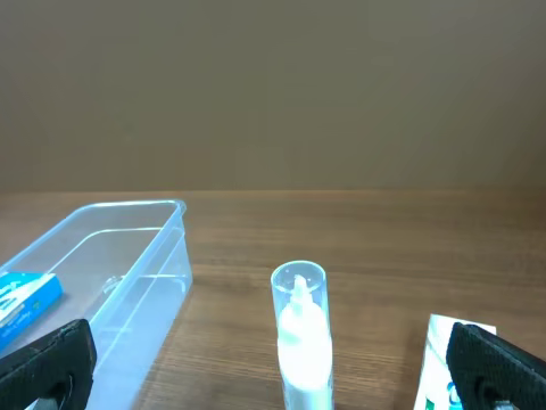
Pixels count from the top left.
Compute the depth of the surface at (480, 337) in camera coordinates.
8.2 centimeters
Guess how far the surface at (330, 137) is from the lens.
57.4 centimeters
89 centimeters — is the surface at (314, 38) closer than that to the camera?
Yes
